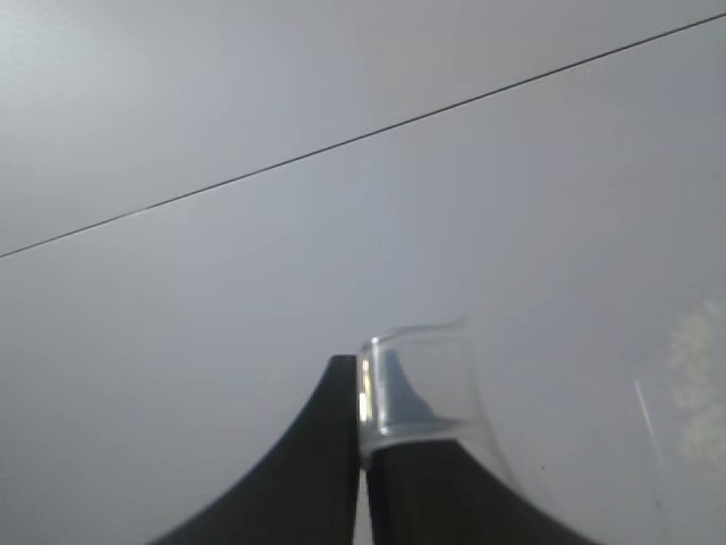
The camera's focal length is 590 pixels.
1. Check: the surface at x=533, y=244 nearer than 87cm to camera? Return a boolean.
True
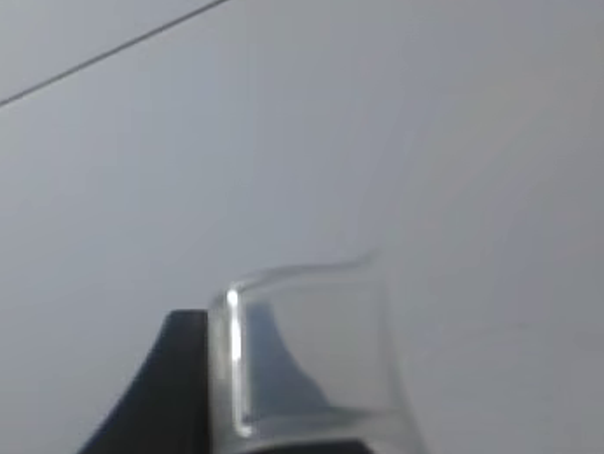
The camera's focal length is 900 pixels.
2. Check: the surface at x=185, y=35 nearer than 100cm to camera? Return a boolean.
True
